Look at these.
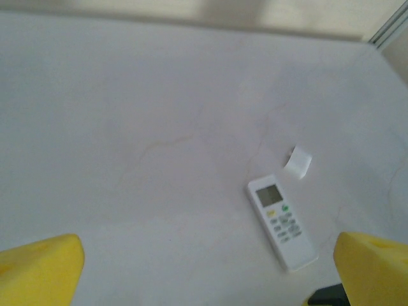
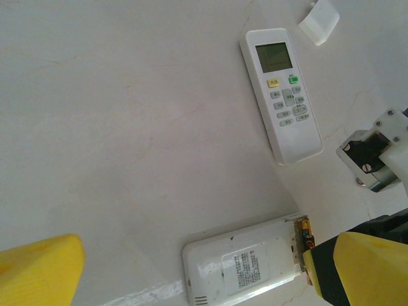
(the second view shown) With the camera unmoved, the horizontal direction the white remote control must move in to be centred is left.
